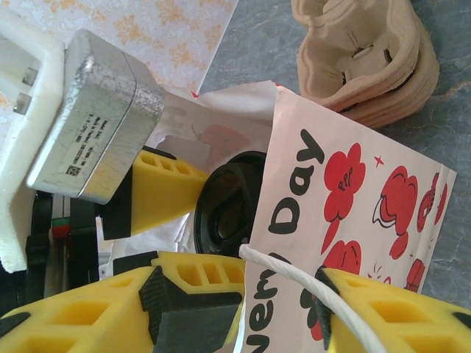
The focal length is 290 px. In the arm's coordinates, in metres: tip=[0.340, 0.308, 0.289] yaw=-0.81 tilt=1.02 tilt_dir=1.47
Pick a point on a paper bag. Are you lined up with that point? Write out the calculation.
Paper bag: at (322, 209)
Going straight down, the gripper lands at: (447, 258)
Error right in the image ≈ 0.001 m
Error up in the image ≈ 0.028 m
Image right, in the arm's axes = (cos(yaw), sin(yaw)) = (cos(-0.81), sin(-0.81)) = (0.689, -0.724)
Image up, in the arm's axes = (-sin(yaw), cos(yaw)) = (0.724, 0.689)
Move = error right · image right + error up · image up = 0.001 · (0.689, -0.724) + 0.028 · (0.724, 0.689) = (0.021, 0.019) m
Target = tip + move = (0.340, 0.308) + (0.021, 0.019) = (0.361, 0.327) m
Distance to move = √(0.021² + 0.019²) = 0.028 m
Lined up (within 0.02 m)? 0.028 ≥ 0.02, so no
